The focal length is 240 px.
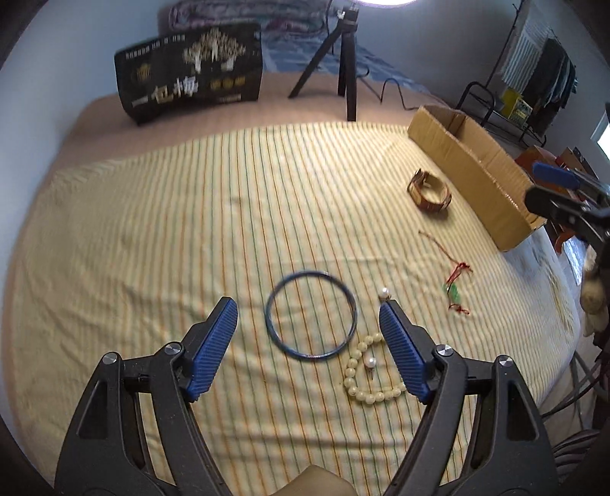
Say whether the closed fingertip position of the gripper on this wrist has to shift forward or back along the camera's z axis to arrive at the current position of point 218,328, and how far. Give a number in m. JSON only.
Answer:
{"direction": "back", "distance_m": 0.043}

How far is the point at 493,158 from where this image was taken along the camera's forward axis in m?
0.33

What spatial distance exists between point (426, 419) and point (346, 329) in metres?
0.13

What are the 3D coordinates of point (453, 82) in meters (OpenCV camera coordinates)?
(1.363, -1.457, 1.470)

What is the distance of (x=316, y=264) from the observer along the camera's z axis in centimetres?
19.7

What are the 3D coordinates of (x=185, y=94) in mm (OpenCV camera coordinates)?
(-180, -220, 268)

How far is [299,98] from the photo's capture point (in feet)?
1.24

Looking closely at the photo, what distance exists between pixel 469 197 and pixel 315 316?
0.906 ft

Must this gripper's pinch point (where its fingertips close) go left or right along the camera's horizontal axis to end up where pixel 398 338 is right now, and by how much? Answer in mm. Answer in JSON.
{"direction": "right", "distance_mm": 38}

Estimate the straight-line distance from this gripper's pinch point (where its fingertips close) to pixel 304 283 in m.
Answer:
0.06

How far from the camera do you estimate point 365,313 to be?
0.18m

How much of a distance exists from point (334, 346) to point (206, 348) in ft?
0.38

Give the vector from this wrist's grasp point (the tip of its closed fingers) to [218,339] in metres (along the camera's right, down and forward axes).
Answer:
(-0.035, 0.005, -0.045)

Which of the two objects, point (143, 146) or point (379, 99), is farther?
point (379, 99)

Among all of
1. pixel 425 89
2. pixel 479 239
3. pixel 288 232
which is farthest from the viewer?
pixel 425 89

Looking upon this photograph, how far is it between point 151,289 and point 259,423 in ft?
0.44

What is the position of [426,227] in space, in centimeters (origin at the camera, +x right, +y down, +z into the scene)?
(13.6, -1.6, 24.0)

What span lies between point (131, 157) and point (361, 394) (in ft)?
1.21

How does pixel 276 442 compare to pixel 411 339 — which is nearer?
pixel 411 339

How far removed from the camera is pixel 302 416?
0.437 ft

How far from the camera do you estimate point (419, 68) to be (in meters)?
1.39

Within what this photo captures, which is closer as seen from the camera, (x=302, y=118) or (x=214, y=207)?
(x=214, y=207)

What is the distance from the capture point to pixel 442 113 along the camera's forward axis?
1.102ft

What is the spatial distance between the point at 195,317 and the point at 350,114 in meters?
0.37

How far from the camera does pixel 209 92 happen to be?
0.954 ft

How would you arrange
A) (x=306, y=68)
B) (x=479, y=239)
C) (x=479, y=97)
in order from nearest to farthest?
(x=479, y=239) → (x=306, y=68) → (x=479, y=97)

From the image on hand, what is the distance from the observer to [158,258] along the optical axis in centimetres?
17.6
